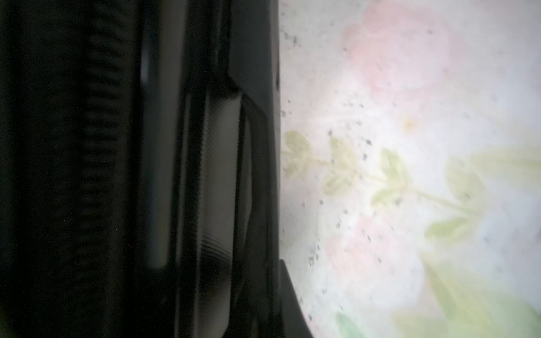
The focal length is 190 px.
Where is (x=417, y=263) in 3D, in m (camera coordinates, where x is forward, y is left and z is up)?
(0.126, -0.100, -0.061)

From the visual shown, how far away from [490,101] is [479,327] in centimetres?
13.0

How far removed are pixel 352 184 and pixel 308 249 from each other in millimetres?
57

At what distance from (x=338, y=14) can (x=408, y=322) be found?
205 millimetres

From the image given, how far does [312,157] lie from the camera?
5.58 inches

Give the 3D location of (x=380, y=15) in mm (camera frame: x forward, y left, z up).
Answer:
(124, -74, 92)

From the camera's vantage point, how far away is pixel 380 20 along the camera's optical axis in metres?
0.124

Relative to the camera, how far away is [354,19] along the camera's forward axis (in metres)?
0.128

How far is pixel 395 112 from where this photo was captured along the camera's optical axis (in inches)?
4.90

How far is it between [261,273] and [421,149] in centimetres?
12.2

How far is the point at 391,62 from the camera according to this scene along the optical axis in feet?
0.406

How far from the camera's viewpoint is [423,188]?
122mm

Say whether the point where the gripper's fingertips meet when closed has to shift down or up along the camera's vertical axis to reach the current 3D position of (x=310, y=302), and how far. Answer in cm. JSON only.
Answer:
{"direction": "down", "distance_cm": 5.0}

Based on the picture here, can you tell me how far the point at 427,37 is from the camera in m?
0.117

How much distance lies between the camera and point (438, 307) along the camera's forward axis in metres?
0.124

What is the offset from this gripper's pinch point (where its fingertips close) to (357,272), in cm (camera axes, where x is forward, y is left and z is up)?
(4.2, -6.5, -2.2)

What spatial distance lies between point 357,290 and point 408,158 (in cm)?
9.5

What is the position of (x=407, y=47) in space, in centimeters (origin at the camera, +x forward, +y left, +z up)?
(12.1, -8.9, 7.0)

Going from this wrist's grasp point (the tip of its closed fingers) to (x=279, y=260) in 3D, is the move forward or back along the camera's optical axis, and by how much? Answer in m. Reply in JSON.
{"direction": "back", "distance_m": 0.023}

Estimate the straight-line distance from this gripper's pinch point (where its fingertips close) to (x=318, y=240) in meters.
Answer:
0.062

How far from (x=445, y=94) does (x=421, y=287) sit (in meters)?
0.118

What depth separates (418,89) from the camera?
120 millimetres
